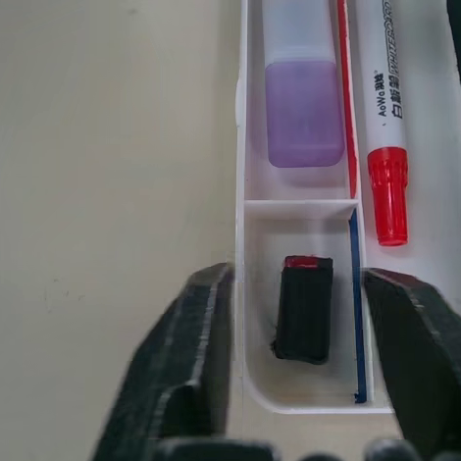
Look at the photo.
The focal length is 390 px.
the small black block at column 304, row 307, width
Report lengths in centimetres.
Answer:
1.5 cm
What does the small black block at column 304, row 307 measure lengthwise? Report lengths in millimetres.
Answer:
31 mm
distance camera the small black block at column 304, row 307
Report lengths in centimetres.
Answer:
11.5 cm
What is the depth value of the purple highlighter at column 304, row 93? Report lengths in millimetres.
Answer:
130 mm
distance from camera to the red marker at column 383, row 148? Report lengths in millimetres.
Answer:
128 mm
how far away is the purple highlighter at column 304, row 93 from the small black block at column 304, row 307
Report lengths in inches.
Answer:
2.8 in
